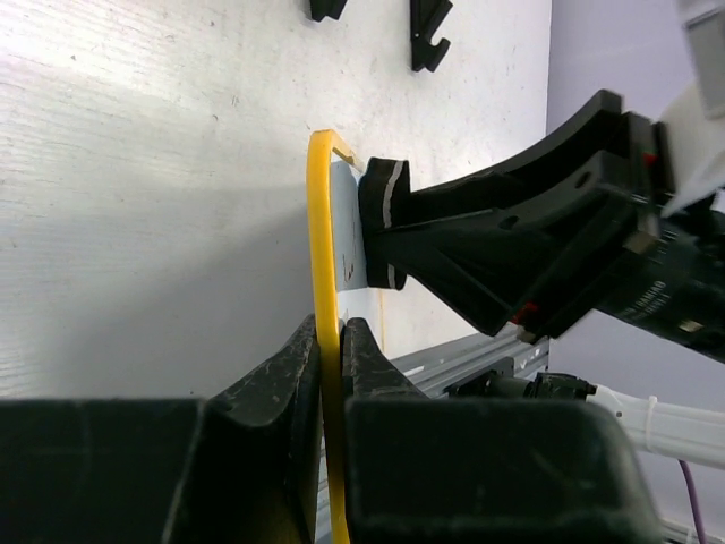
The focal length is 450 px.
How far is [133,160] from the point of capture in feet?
0.780

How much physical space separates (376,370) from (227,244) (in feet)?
0.706

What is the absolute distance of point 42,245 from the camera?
20.8 cm

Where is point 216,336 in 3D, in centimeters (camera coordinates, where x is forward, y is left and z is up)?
(28.6, 8.8, -3.8)

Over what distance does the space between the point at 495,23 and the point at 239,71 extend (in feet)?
1.459

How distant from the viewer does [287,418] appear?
67 mm

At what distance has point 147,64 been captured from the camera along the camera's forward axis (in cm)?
24.0

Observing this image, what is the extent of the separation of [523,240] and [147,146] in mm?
202

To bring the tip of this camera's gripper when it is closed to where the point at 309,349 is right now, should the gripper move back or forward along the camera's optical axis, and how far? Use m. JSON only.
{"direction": "back", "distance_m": 0.040}

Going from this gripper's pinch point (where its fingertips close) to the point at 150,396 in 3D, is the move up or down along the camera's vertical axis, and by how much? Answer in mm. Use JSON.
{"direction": "down", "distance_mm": 52}

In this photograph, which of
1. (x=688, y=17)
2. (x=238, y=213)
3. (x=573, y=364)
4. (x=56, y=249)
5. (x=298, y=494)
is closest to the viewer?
(x=298, y=494)

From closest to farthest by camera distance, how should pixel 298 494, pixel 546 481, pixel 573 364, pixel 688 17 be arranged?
pixel 546 481 → pixel 298 494 → pixel 688 17 → pixel 573 364

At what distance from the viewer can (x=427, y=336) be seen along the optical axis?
0.500 m

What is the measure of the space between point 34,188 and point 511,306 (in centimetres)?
22.8

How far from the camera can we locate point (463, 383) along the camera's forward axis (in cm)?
56.7

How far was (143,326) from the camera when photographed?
0.813ft

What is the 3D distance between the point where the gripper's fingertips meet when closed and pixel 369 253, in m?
0.092

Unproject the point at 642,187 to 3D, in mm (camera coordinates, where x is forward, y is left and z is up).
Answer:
(152, -100, 31)

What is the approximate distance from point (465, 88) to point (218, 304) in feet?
1.334

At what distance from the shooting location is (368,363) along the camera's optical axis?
0.099 metres

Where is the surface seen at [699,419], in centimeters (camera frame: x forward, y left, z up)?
(43.4, -34.1, -14.2)

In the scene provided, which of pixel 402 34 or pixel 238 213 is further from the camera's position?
pixel 402 34

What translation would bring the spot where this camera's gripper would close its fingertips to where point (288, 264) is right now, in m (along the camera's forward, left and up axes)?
(0.181, 0.043, 0.025)

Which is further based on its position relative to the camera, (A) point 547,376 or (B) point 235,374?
(A) point 547,376

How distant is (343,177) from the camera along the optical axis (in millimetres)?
156

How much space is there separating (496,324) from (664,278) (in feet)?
0.233
